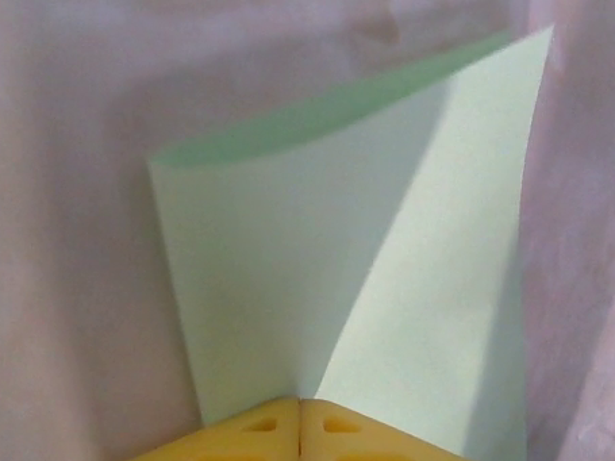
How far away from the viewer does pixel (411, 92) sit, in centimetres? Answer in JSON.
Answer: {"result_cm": 10.2}
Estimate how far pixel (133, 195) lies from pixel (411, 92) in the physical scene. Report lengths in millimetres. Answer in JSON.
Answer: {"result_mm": 58}
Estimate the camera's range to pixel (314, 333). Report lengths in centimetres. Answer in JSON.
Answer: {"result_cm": 9.4}
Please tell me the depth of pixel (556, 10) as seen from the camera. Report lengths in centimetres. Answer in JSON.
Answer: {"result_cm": 13.5}
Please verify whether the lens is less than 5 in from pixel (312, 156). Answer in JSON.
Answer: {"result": true}
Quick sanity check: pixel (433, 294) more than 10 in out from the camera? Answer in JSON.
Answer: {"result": false}
